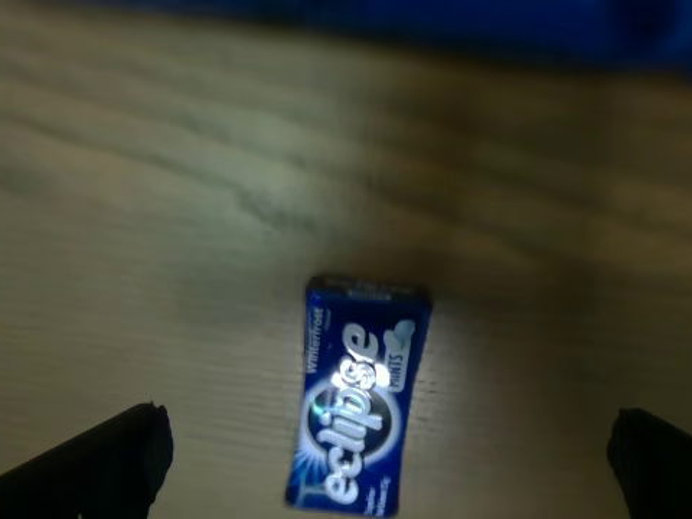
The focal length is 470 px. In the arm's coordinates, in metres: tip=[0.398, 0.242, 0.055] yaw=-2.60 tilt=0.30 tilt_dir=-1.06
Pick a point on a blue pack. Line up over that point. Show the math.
Blue pack: at (366, 317)
Spot straight below the gripper: (396, 341)
Gap right in the image ≈ -0.009 m
Gap up in the image ≈ 0.007 m
Image right, in the arm's axes = (cos(yaw), sin(yaw)) = (cos(-2.60), sin(-2.60)) = (-0.857, -0.516)
Image up, in the arm's axes = (-sin(yaw), cos(yaw)) = (0.516, -0.857)
Move = gap right × image right + gap up × image up = -0.009 × (-0.857, -0.516) + 0.007 × (0.516, -0.857) = (0.011, -0.001) m
New position = tip + move = (0.398, 0.242) + (0.011, -0.001) = (0.409, 0.241) m
Length of the move = √(0.011² + (-0.001)²) = 0.011 m
Lined up before the move (within 0.02 m)? 0.011 < 0.02, so yes
